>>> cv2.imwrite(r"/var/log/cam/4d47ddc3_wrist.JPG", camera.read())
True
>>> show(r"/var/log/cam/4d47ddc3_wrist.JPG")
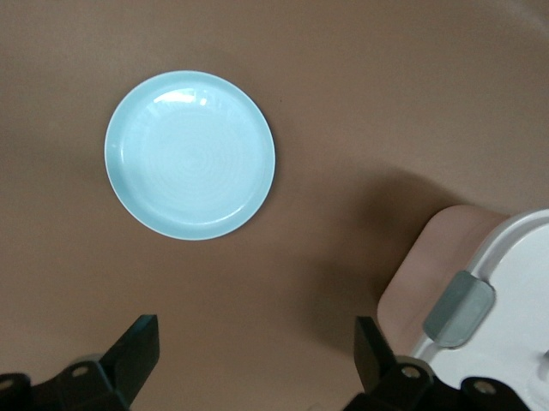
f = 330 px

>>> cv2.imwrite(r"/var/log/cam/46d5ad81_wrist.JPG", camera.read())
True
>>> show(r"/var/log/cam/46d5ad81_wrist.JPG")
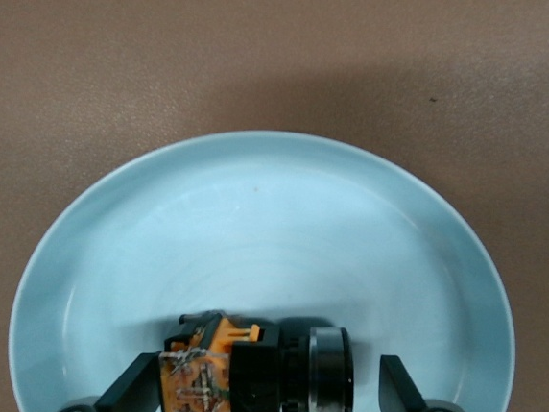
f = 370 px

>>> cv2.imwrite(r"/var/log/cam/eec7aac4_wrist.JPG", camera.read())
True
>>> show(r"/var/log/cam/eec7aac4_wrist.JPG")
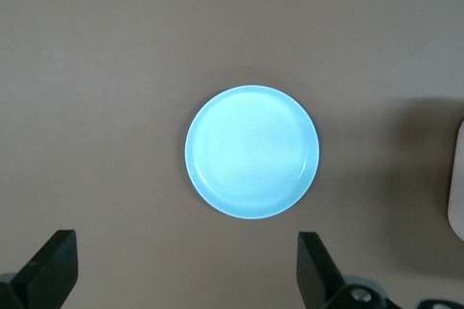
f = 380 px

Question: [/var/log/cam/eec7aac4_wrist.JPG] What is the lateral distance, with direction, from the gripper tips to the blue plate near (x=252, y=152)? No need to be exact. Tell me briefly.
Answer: Approximately 69 mm right.

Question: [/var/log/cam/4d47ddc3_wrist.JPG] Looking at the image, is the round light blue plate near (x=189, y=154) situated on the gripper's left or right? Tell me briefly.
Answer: Left, I think.

